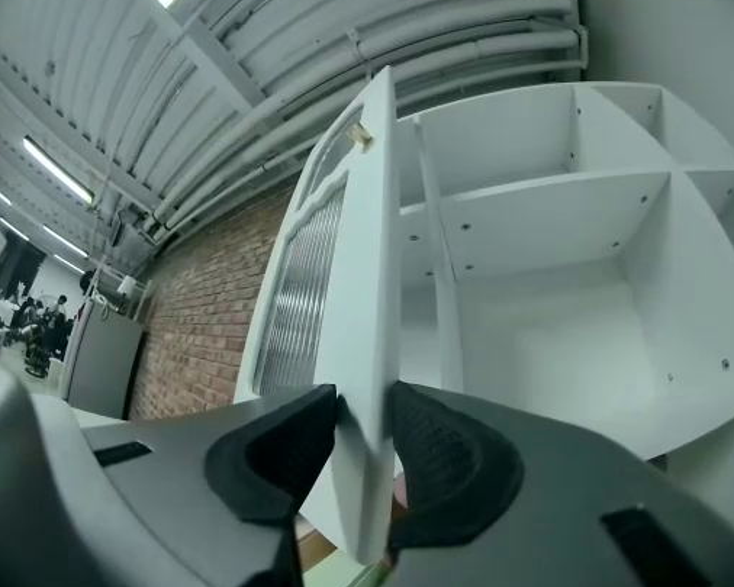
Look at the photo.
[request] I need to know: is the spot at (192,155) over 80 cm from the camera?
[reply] yes
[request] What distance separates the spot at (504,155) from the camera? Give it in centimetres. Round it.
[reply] 46 cm
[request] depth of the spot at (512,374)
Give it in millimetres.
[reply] 360 mm
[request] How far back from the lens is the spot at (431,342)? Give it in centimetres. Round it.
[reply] 45 cm
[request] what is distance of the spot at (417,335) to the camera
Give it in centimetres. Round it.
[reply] 47 cm
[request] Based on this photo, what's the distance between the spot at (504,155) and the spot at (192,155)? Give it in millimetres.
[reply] 2375 mm
